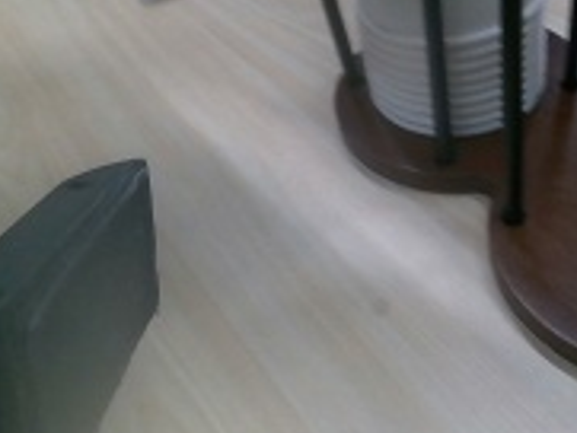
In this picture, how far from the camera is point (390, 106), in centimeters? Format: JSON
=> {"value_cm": 26.8}
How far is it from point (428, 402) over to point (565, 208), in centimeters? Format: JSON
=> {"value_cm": 8.1}
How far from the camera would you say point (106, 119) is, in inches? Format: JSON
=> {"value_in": 13.4}
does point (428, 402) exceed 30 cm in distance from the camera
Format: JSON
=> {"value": false}
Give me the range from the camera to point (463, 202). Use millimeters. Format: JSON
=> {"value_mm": 254}
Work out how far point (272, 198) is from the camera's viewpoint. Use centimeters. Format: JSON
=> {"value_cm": 27.8}
